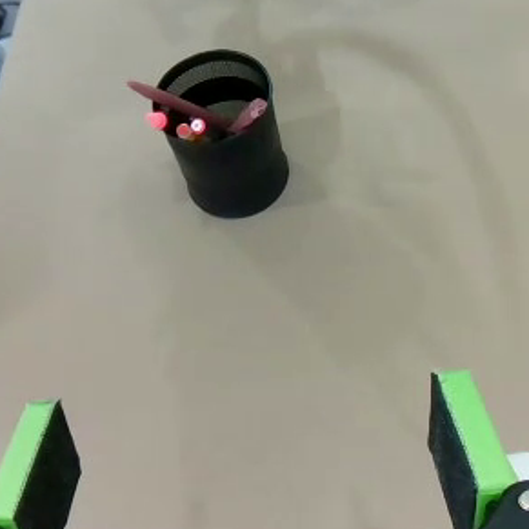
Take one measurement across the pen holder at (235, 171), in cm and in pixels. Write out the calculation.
Physical span ≈ 12.5 cm
Opposite edges: (206, 51), (241, 215)
Span in the image = √((241 − 206)² + (215 − 51)²) = 168 px
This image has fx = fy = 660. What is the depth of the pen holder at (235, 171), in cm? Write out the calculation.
Depth = focal length × physical span ÷ span in the image = 660 × 12.5 ÷ 168 = 49.1 cm
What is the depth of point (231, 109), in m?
0.474
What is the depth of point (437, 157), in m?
0.501
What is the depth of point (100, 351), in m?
0.473
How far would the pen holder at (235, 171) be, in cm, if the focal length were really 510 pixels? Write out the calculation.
Depth = focal length × physical span ÷ span in the image = 510 × 12.5 ÷ 168 = 37.9 cm
